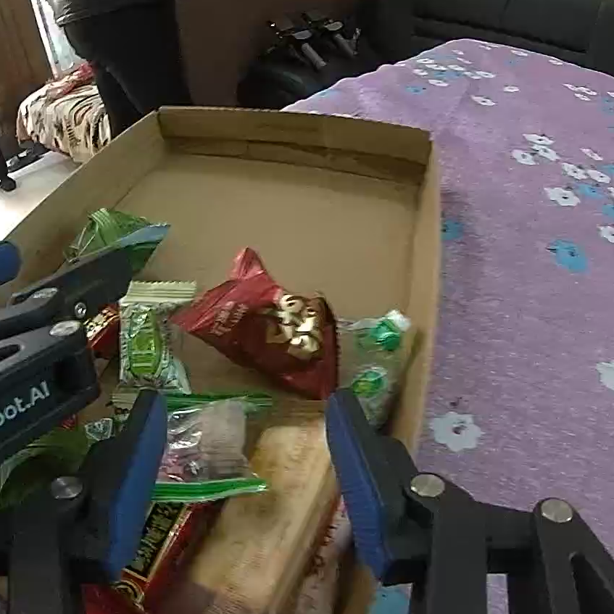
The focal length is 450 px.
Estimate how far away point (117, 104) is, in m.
1.247
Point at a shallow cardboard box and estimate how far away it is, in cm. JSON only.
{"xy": [335, 200], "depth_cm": 26.8}
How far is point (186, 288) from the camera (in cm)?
18.2
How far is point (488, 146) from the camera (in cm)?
30.8
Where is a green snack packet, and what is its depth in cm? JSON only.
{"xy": [149, 341], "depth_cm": 16.9}
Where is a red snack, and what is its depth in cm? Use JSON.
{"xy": [275, 331], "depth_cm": 16.4}
